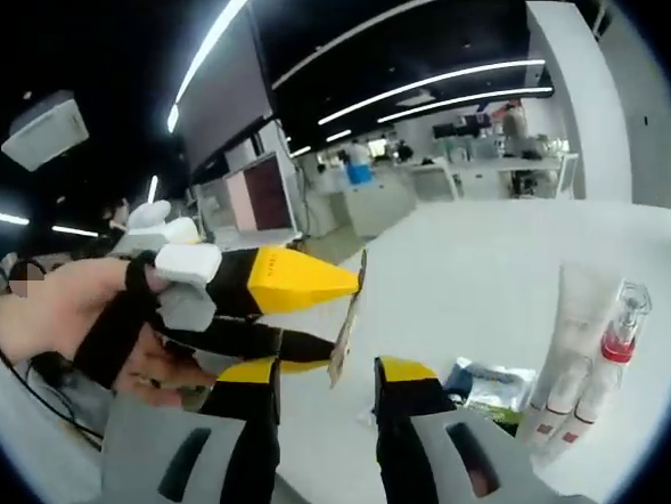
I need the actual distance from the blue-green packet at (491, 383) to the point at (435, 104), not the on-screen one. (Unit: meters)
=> Estimated: 4.887 meters.
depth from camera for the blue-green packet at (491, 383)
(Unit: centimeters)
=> Roughly 22.1 centimeters from the viewpoint.
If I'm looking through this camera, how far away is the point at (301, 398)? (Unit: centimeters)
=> Estimated at 30.3 centimeters.
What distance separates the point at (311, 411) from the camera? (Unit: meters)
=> Estimated at 0.278 meters.
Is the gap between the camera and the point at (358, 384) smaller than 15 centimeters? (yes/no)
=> no
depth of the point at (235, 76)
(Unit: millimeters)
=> Depth: 452 millimeters.
